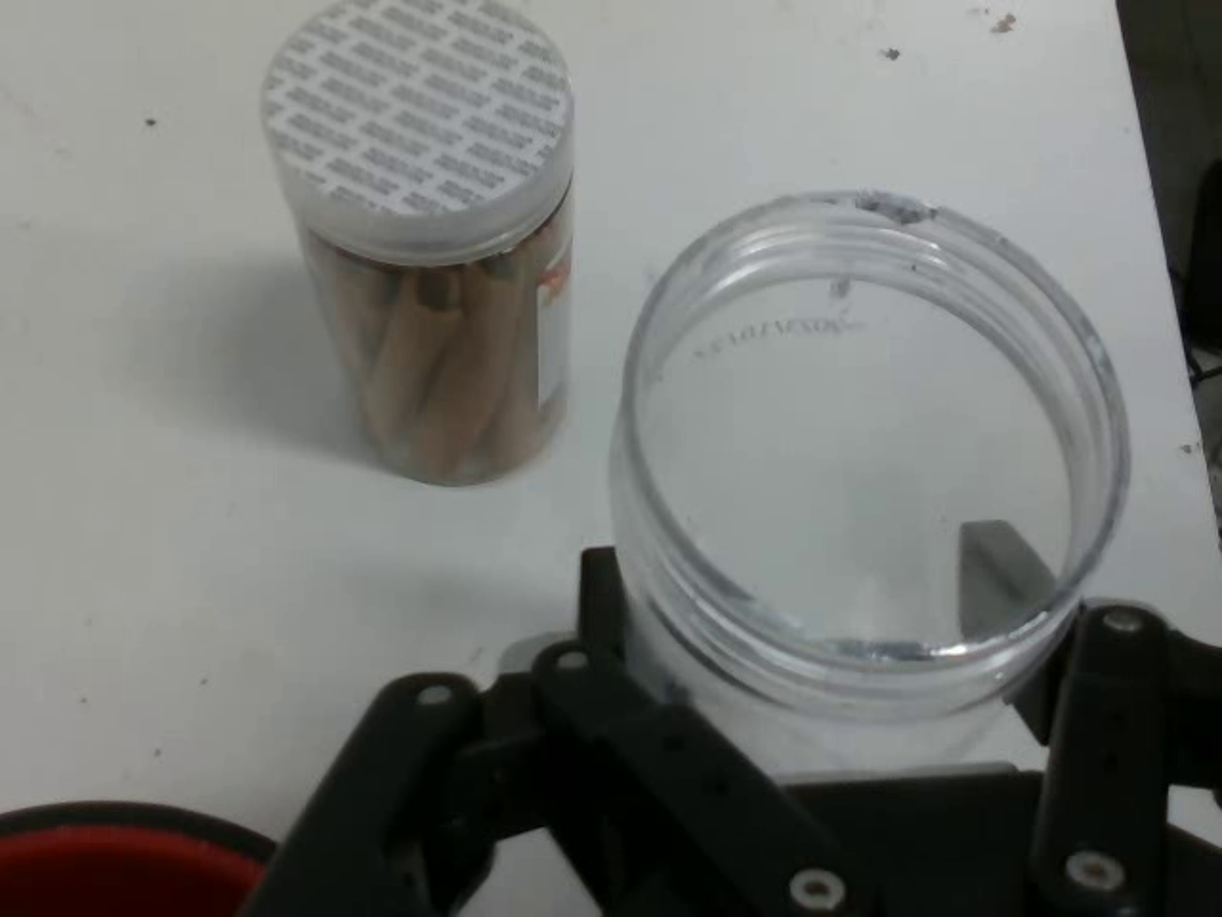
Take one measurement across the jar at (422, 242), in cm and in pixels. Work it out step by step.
True span ≈ 5.9 cm
Edges: (302, 242), (569, 242)
Apparent span = 569 - 302 = 267 px
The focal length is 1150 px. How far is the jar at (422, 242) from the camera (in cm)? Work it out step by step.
Depth = focal length × true span / apparent span = 1150 × 5.9 / 267 = 25.4 cm
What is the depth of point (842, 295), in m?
0.183
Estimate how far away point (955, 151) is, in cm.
39.7
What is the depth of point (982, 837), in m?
0.110
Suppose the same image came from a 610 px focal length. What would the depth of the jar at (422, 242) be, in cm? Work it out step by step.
Depth = focal length × true span / apparent span = 610 × 5.9 / 267 = 13.5 cm
